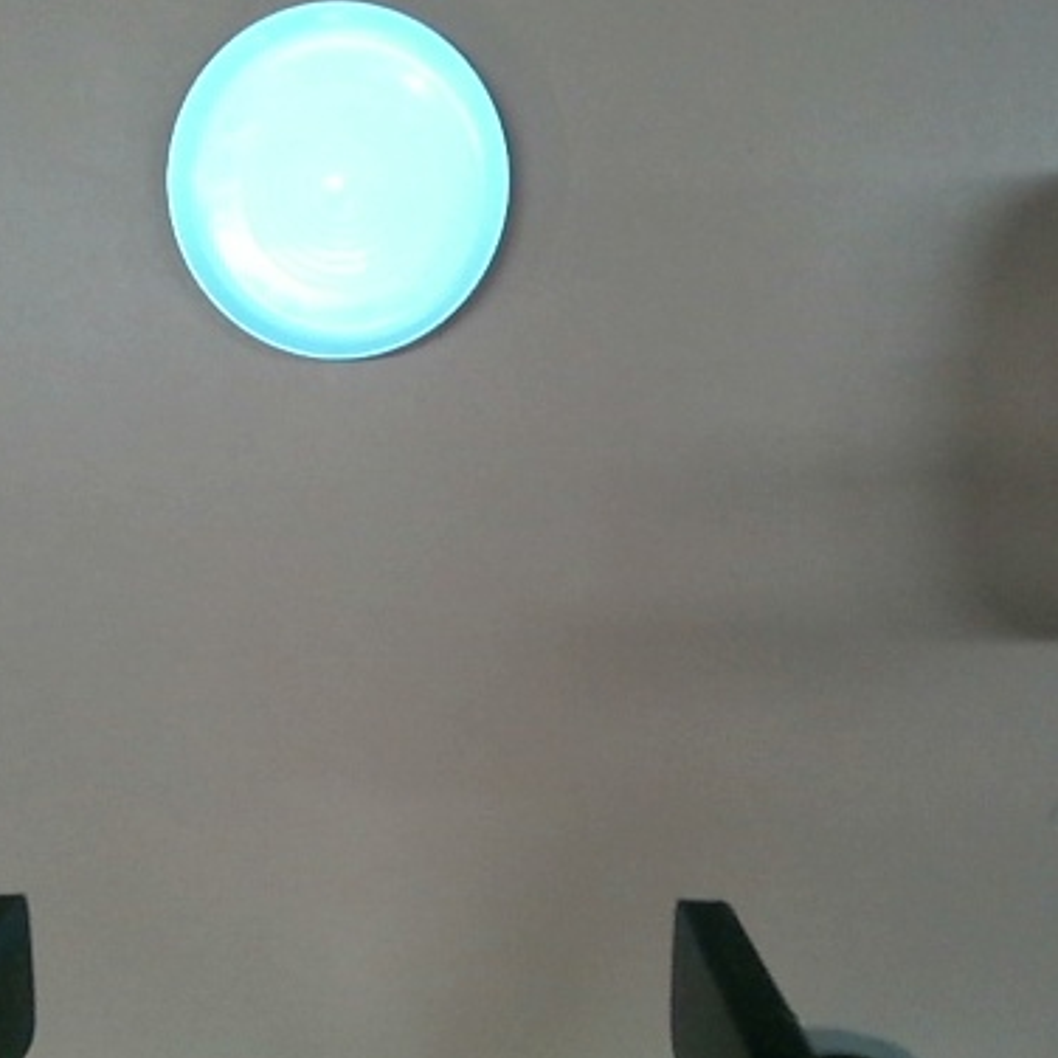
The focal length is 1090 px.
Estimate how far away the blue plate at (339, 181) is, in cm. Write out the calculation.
Actual size ≈ 18.8 cm
Edges: (339, 1), (339, 361)
Size in the image = 361 − 1 = 360 px
Depth = focal length × actual size / size in the image = 1090 × 18.8 / 360 = 56.9 cm
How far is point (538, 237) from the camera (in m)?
0.601
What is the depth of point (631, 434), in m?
0.617
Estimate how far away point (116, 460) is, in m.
0.641
